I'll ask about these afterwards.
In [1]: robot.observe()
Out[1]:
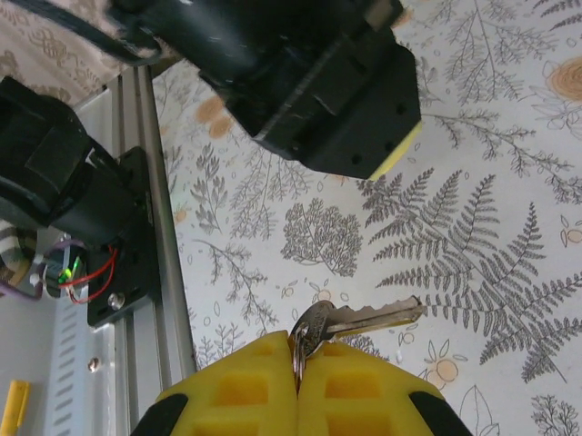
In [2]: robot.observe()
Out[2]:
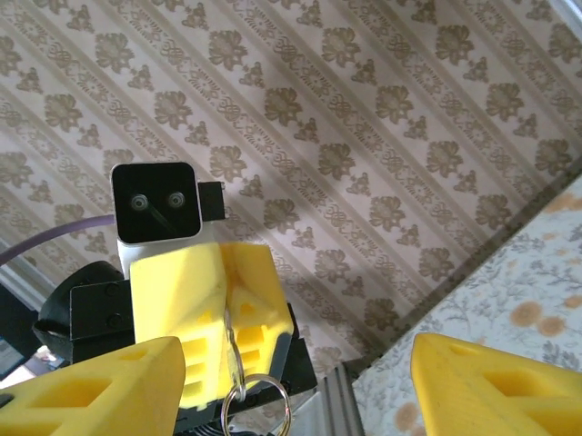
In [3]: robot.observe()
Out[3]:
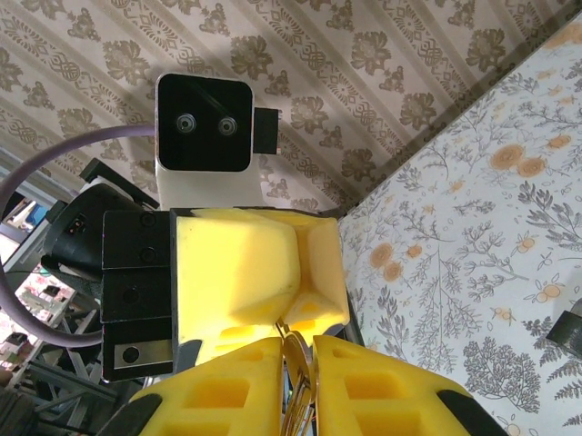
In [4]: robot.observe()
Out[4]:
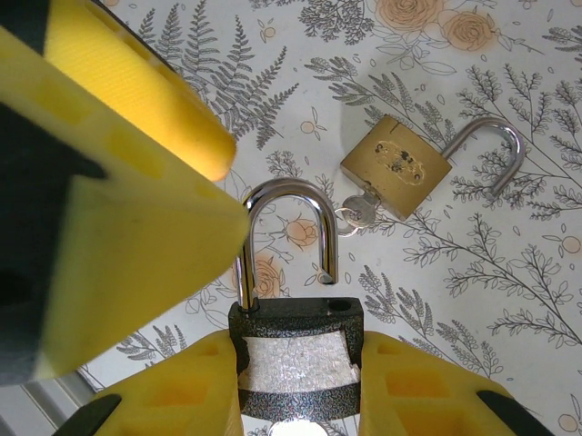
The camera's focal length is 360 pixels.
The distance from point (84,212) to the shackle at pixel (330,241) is 6.0 centimeters.
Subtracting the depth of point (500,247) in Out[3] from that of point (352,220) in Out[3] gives 23.8 centimeters.
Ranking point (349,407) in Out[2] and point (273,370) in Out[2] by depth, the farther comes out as point (349,407) in Out[2].
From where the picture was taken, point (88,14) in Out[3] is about 51.7 centimeters away.
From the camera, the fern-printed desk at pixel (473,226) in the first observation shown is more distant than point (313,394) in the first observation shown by 15.0 centimeters.
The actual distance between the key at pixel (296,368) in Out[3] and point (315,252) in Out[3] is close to 2.8 centimeters.
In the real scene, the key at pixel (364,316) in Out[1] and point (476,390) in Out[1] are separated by 12.3 centimeters, point to point.
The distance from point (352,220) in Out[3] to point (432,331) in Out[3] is 26.8 centimeters.
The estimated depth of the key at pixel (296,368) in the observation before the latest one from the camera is 8.5 centimeters.
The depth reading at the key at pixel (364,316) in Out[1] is 9.4 centimeters.
